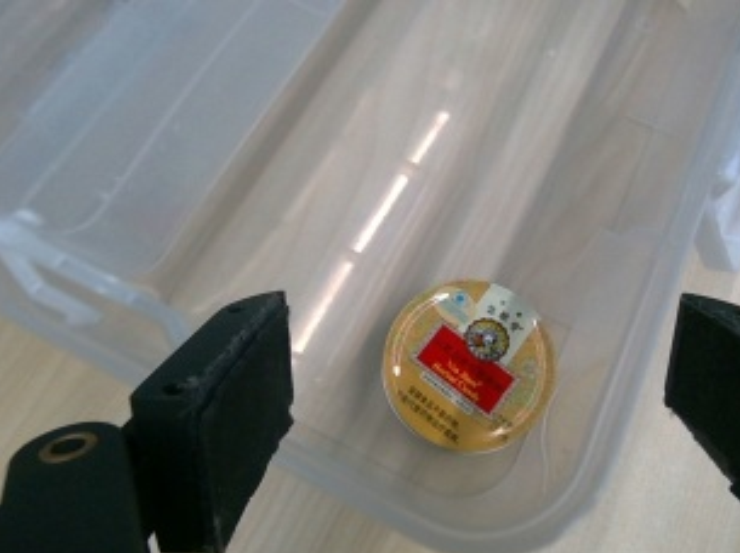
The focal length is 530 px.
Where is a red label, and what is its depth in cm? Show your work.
Position in the image: (471, 365)
Edge pixels: (429, 339), (501, 397)
Size in pixels = sqrt((501 - 429)**2 + (397 - 339)**2) = 92 px
Physical size ~ 3.7 cm
Depth = focal length * physical size / size in pixels = 530 * 3.7 / 92 = 21.3 cm
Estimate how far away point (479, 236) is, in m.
0.259
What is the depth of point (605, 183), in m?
0.271
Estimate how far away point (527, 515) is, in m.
0.219
